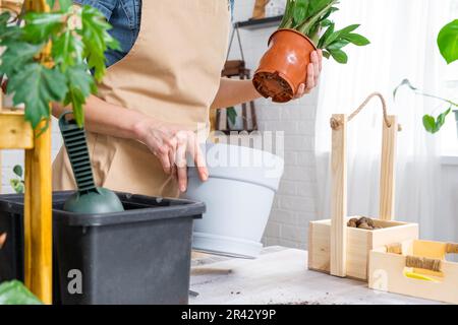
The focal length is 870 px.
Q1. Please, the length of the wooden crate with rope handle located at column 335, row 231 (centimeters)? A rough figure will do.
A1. about 35 centimeters

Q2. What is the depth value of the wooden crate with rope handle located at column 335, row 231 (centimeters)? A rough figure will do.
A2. about 163 centimeters

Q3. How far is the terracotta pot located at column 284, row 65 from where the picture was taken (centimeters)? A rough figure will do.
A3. about 152 centimeters

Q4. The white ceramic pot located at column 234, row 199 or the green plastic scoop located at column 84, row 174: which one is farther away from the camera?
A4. the white ceramic pot

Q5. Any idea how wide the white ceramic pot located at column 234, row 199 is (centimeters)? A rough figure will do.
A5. about 17 centimeters

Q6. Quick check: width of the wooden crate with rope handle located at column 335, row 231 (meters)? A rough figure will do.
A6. about 0.17 meters

